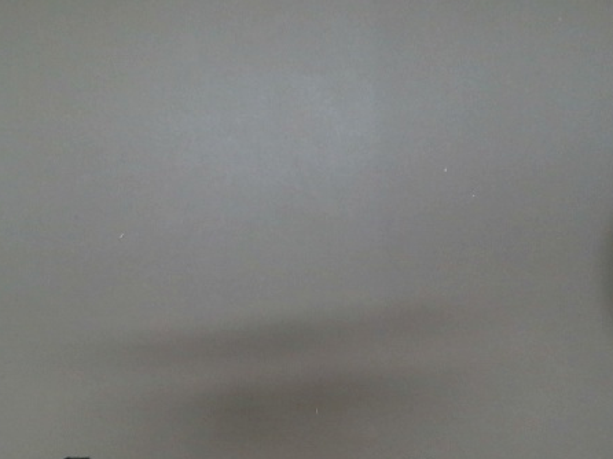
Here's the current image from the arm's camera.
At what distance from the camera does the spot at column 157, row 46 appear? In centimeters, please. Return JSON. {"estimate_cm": 54.0}
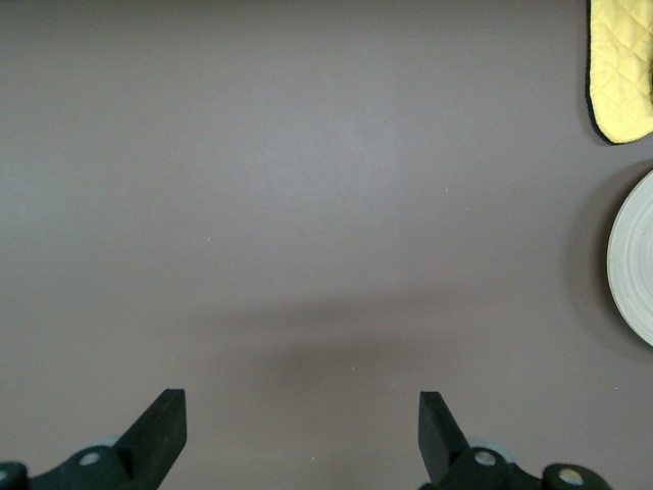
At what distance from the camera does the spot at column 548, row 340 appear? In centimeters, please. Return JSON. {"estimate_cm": 56.8}
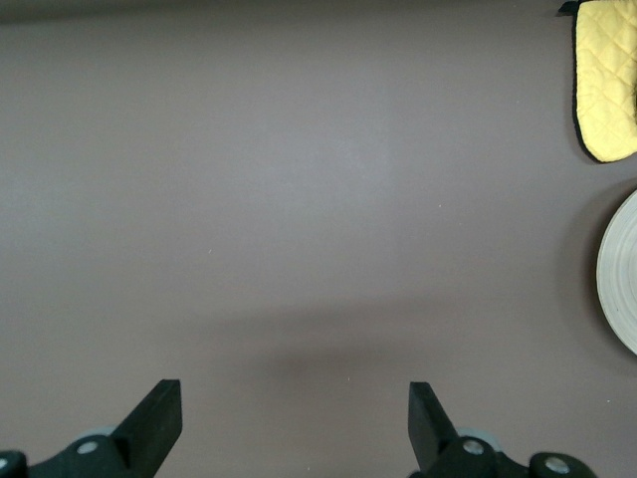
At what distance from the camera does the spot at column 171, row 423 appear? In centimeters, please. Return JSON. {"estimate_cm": 14.1}
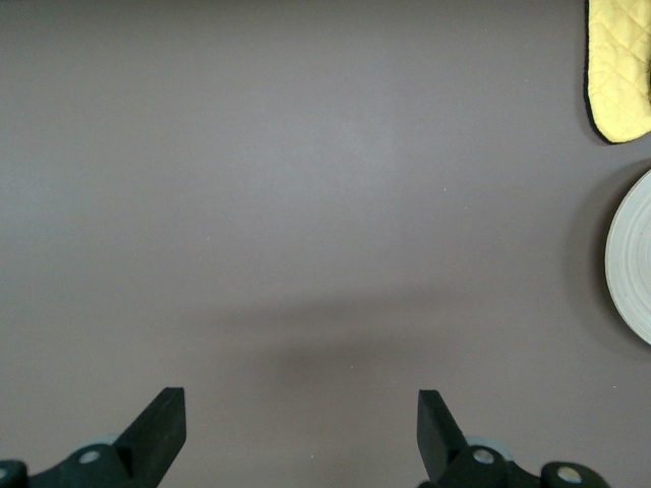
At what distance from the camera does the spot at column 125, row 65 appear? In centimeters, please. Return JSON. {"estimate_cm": 53.8}
